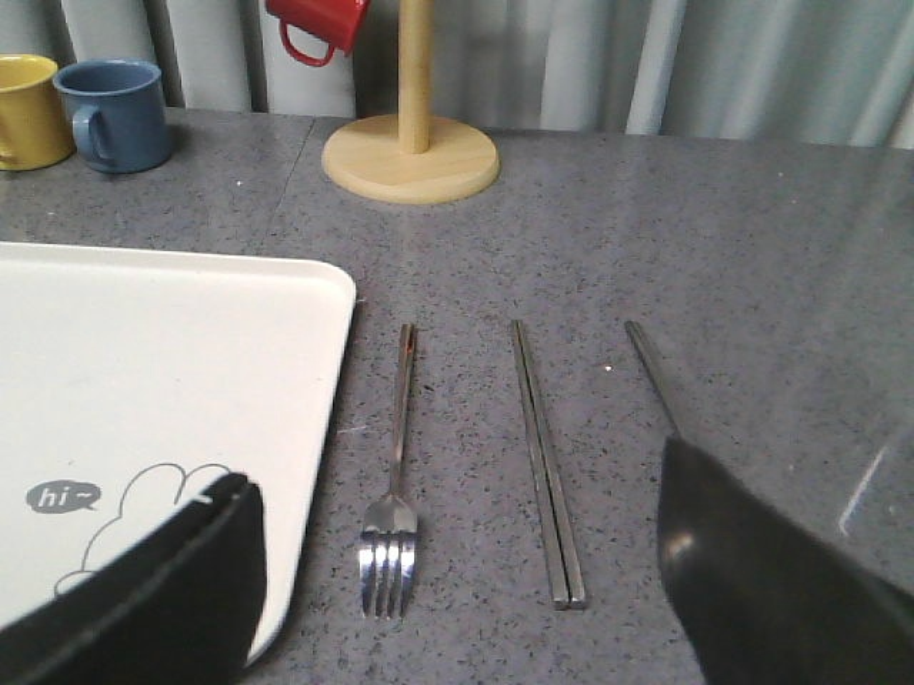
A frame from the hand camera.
- How far should the end effector advance along its axis to be level with the tray located at (160, 371), in inches? Digits only.
= 9.9
- How far should the end effector advance along its axis to be level with the fork located at (392, 521), in inches? Digits only.
= 6.5
- How far should the end effector advance along its axis to be level with the thin metal handle located at (407, 334), in inches? Digits only.
= 11.4
- Are the gripper and the thin metal handle located at (407, 334) aligned to within 2 inches? Yes or no?
= No.
- Could you work out how far sideways the hand needs to shift to line up with the fork located at (392, 521), in inches?
= left by 1.2
